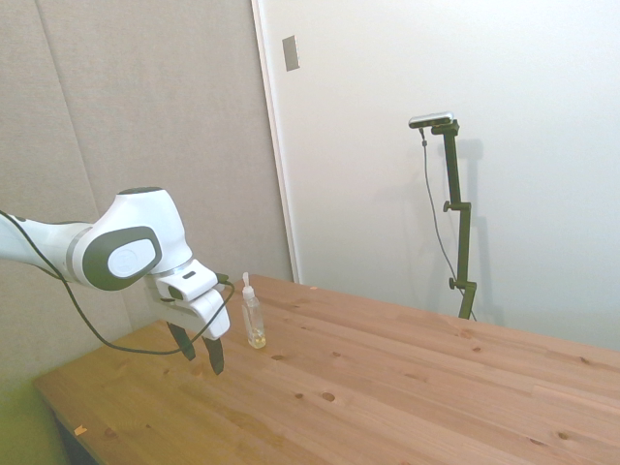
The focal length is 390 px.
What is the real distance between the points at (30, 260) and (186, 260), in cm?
21.6
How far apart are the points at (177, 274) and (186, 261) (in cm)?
2.7
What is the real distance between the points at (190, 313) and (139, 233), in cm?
16.5
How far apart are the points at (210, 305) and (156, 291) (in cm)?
9.6
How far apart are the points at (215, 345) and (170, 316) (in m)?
0.099
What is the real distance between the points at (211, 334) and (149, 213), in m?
0.215
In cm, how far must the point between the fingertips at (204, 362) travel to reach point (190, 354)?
4.1
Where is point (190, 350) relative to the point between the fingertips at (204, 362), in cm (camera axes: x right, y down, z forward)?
-3.4, -1.8, 2.0
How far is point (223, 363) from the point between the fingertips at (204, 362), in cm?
5.0
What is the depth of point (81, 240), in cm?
53.3
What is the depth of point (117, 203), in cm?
57.4
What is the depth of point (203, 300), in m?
0.610
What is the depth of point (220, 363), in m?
0.695
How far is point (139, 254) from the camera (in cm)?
55.3
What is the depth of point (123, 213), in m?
0.562
